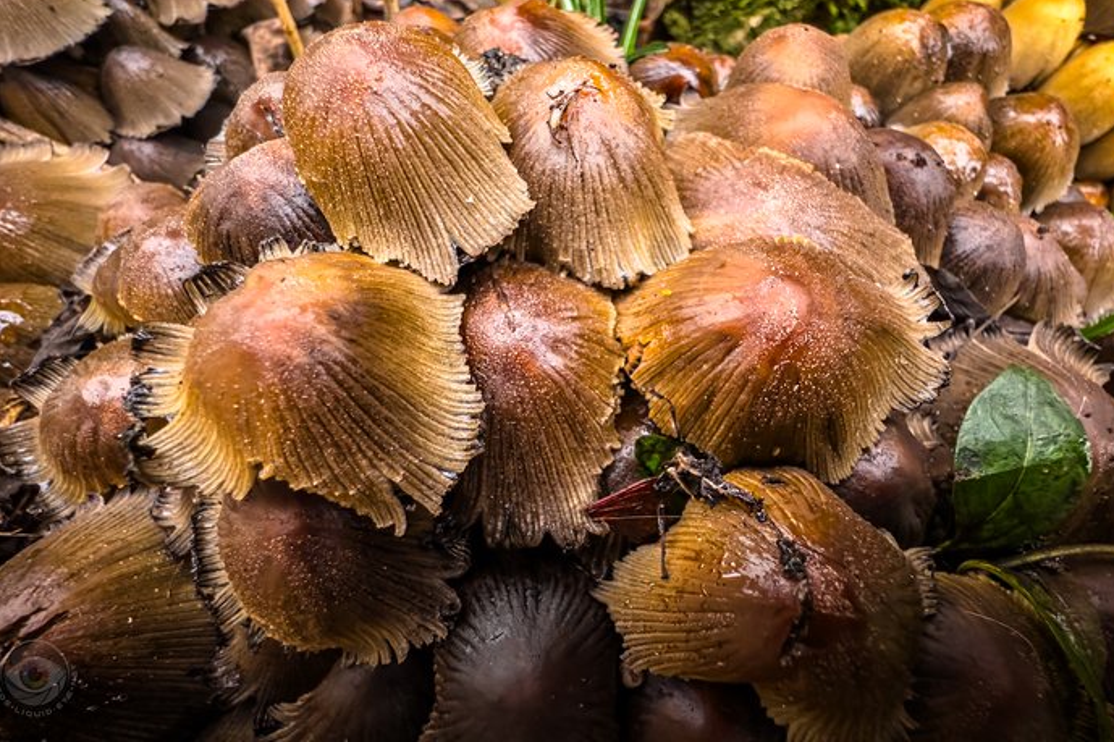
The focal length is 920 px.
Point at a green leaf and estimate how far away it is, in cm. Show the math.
Location: (1017, 463)
Edge pixels: (996, 547), (1037, 372)
Apparent size = sqrt((1037 - 996)^2 + (547 - 372)^2) = 180 px
Real size: about 2.3 cm
Distance from the camera = focal length * real size / apparent size = 920 * 2.3 / 180 = 11.8 cm
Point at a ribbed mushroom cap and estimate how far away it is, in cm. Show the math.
Location: (317, 387)
Edge pixels: (143, 390), (472, 387)
Apparent size = sqrt((472 - 143)^2 + (390 - 387)^2) = 329 px
Real size: about 3.4 cm
Distance from the camera = focal length * real size / apparent size = 920 * 3.4 / 329 = 9.5 cm
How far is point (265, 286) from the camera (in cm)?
9.7
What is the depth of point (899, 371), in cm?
11.5
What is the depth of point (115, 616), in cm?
11.6
